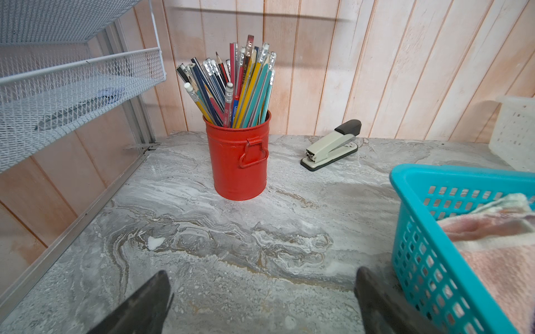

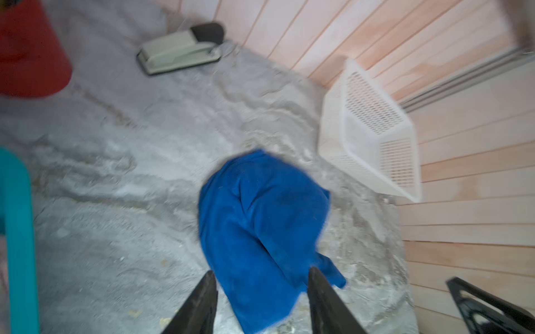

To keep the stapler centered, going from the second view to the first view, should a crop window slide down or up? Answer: down
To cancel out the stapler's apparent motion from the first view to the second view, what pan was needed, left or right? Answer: left
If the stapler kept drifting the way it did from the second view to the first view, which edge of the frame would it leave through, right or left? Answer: right
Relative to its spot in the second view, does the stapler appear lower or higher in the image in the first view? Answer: lower
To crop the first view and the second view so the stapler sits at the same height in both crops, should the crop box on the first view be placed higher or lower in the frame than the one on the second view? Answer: lower
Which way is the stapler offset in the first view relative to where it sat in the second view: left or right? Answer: right
